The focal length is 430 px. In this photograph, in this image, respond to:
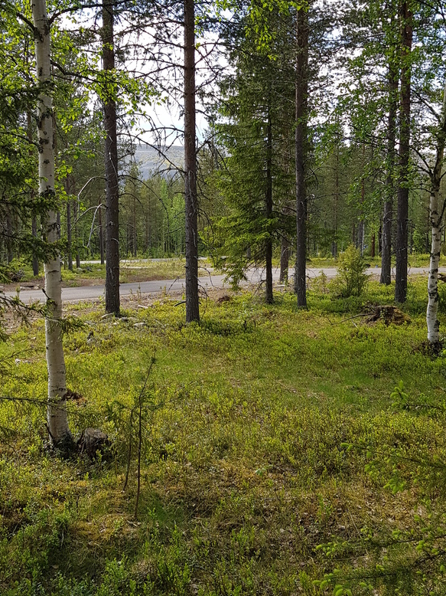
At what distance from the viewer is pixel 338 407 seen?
8072 millimetres

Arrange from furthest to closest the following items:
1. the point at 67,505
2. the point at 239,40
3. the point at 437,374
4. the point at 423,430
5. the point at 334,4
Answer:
the point at 334,4 > the point at 239,40 > the point at 437,374 > the point at 423,430 > the point at 67,505

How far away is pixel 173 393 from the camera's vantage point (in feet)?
27.6

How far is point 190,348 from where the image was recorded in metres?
11.3

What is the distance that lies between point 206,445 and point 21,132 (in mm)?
5329

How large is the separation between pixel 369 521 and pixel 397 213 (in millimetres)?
13657

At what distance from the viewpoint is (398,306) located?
15830mm

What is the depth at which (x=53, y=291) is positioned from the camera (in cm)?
560

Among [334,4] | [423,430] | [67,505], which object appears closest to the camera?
[67,505]

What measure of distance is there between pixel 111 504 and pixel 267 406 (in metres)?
3.65

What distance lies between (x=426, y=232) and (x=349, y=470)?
58.9 metres

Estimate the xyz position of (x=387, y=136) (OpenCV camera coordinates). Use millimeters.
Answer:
(4366, -4338, 11891)

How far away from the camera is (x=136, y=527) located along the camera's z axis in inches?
194

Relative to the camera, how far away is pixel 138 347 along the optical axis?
1120cm

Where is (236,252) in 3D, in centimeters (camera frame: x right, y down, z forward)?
(45, -180, 1690)

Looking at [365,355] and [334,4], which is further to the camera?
[334,4]

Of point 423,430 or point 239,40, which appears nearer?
point 423,430

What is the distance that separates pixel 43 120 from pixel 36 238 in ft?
6.16

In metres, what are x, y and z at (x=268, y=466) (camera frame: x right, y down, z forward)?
(0.62, 2.42, 6.26)

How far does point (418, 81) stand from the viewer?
11.2 metres

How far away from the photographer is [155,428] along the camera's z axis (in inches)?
280

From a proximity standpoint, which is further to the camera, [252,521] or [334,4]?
[334,4]

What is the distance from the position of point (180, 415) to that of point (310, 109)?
12208 mm
